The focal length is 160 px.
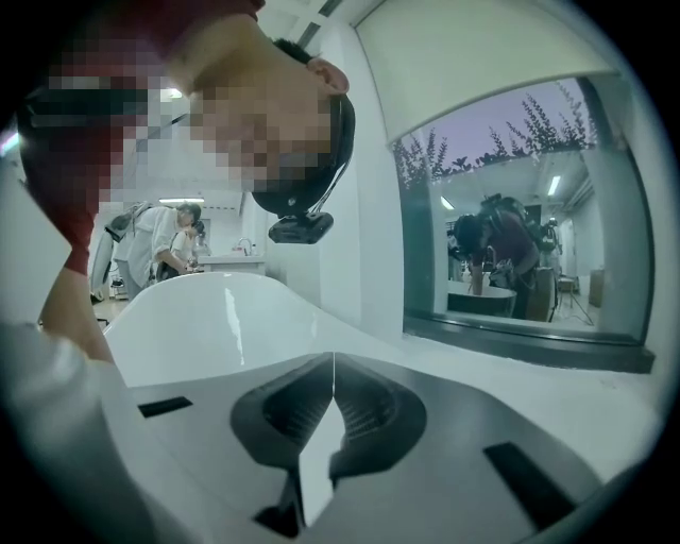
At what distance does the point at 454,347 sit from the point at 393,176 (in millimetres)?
575

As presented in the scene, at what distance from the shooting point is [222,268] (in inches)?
39.79

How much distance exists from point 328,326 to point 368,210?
0.32 metres

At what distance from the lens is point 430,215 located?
2.086 ft

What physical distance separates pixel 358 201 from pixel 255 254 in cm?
115.1

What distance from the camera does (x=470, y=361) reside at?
31.7cm

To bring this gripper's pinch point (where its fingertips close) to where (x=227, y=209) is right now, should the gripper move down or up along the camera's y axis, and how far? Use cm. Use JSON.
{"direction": "up", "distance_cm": 205.9}

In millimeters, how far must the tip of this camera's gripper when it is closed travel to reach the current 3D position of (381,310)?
363

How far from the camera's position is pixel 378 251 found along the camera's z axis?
426mm

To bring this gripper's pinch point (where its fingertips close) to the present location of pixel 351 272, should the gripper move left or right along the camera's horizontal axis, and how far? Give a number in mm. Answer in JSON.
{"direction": "right", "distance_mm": 44}

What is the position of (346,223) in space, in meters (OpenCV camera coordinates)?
(0.027, -0.130, 0.423)

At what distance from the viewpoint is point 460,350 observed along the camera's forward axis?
14.92 inches

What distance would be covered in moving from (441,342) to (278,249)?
4.621 feet

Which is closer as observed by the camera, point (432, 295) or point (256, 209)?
point (432, 295)

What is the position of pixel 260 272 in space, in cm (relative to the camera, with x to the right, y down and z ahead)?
(-59.4, 0.7, 119.3)

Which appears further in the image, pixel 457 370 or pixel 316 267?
pixel 316 267

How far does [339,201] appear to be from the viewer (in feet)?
1.46

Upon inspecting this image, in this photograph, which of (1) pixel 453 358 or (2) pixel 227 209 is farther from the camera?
(2) pixel 227 209

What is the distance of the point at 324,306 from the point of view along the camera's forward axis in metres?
0.53

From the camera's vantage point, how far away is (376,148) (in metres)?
0.44

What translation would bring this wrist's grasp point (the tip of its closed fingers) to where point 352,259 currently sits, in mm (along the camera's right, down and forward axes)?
(47, -84, 306)

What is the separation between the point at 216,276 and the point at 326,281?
0.79 m

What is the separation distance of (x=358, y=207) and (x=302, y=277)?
75.9cm

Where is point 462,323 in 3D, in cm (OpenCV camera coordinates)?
(42.6, 17.6, 44.9)

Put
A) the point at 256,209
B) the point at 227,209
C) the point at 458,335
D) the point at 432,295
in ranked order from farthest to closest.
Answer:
1. the point at 227,209
2. the point at 256,209
3. the point at 432,295
4. the point at 458,335

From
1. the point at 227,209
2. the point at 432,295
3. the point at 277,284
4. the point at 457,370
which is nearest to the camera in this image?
the point at 457,370

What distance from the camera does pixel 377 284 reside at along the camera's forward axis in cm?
42.6
